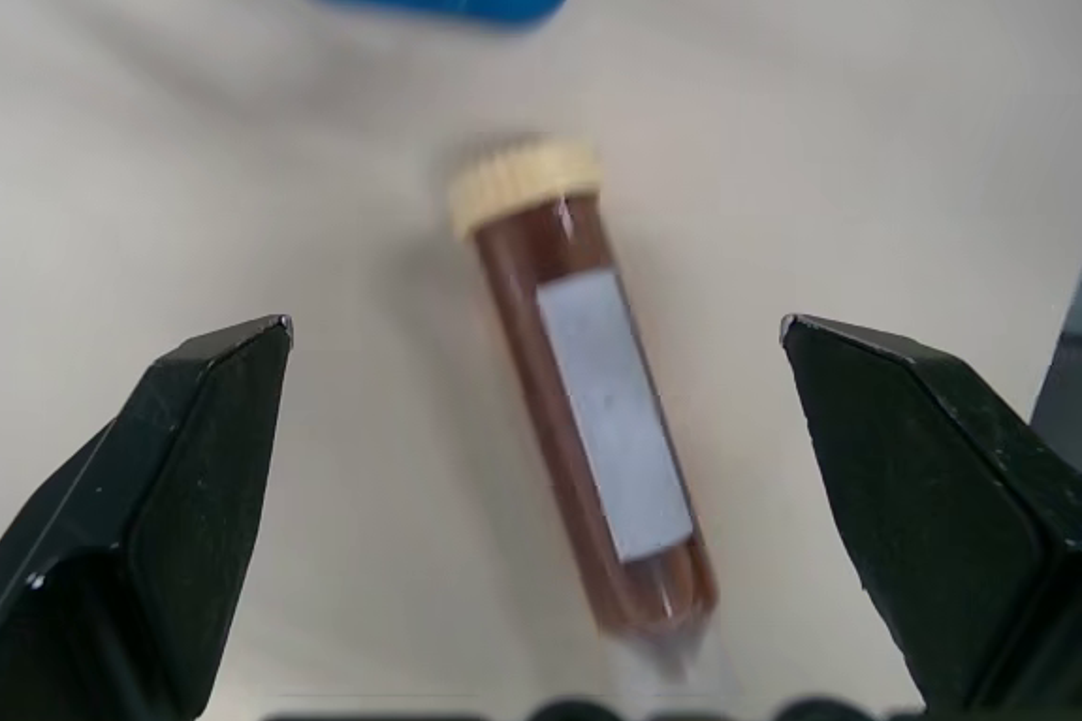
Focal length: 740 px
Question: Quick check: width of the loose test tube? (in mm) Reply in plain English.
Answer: The loose test tube measures 26 millimetres across.

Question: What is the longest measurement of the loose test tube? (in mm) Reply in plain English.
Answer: Physically, the loose test tube is about 106 millimetres in length.

